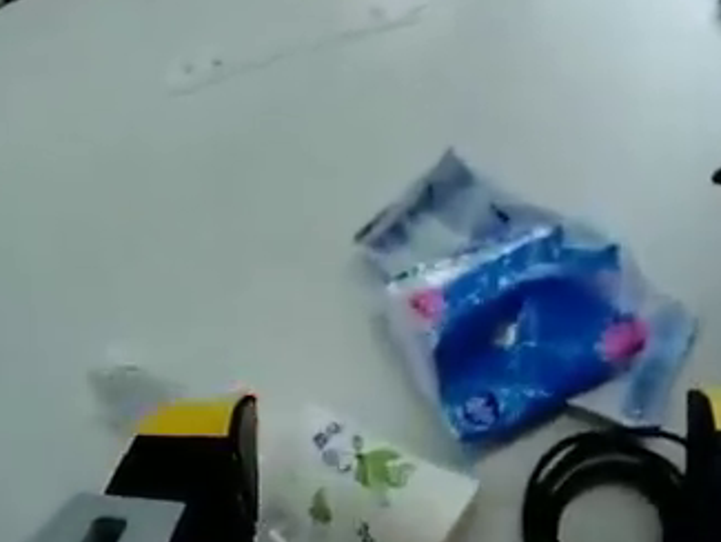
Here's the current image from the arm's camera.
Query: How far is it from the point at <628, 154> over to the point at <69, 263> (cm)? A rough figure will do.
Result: Looks like 48 centimeters.
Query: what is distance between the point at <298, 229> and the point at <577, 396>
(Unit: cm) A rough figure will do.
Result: Approximately 21 centimeters.
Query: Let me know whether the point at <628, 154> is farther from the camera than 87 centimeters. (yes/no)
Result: No.
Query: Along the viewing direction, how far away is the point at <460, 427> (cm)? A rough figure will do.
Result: Depth: 22 centimeters.
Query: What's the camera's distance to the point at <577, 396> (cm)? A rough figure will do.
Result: Estimated at 23 centimeters.
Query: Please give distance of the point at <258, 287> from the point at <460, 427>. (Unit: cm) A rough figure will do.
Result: Looks like 15 centimeters.
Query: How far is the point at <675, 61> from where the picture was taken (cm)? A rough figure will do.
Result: About 47 centimeters from the camera.
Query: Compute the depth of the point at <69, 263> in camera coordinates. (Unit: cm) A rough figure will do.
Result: Looks like 31 centimeters.
